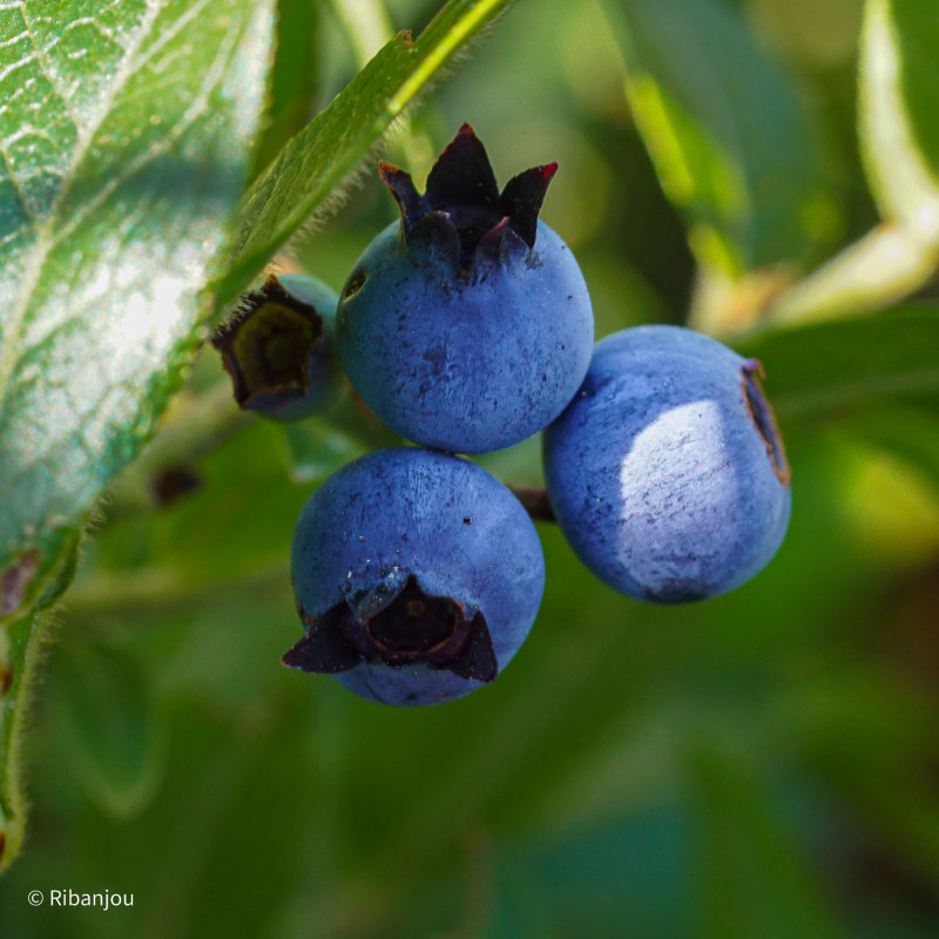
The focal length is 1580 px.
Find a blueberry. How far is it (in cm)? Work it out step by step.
Position in the image: (466, 308)
Endpoints: (461, 451), (471, 129)
Size in pixels = √((471 - 461)² + (451 - 129)²) = 322 px
Actual size ≈ 1.3 cm
Distance = focal length × actual size / size in pixels = 1580 × 1.3 / 322 = 6.4 cm
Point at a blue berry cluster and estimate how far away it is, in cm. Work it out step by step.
Position in the image: (487, 387)
Endpoints: (215, 340), (778, 542)
Size in pixels = √((778 - 215)² + (542 - 340)²) = 598 px
Actual size ≈ 2.5 cm
Distance = focal length × actual size / size in pixels = 1580 × 2.5 / 598 = 6.6 cm
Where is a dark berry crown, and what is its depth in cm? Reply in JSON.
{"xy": [398, 637], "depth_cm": 6.5}
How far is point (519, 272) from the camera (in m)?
0.066
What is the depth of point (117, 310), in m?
0.056
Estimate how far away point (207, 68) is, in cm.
5.7
